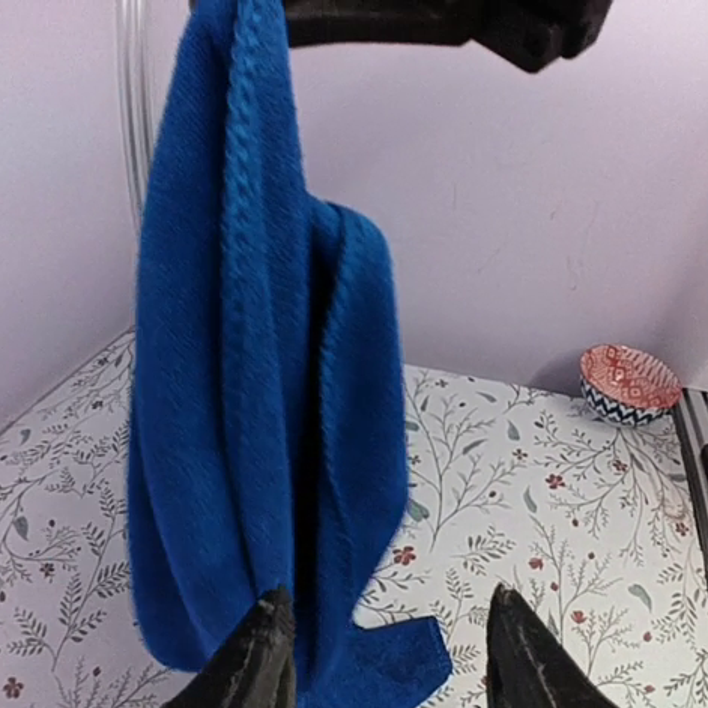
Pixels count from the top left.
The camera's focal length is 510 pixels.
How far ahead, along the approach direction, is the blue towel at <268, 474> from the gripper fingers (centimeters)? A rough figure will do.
Around 3 centimeters.
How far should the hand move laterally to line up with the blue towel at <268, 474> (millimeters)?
Left by 29 millimeters.
